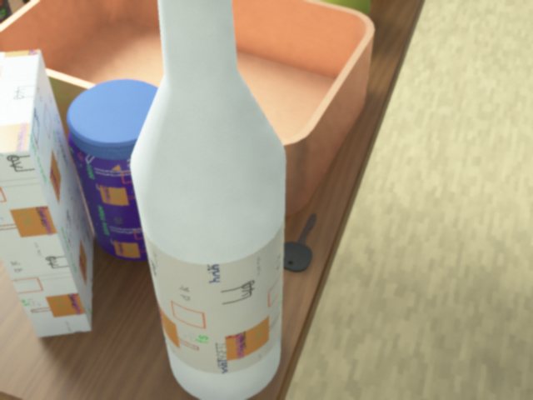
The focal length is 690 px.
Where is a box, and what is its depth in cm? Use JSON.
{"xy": [42, 202], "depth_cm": 39.0}
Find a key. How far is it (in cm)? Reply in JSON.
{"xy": [299, 250], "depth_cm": 53.5}
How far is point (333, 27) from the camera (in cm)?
63.6
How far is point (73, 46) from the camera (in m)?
0.699
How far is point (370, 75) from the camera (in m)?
0.686
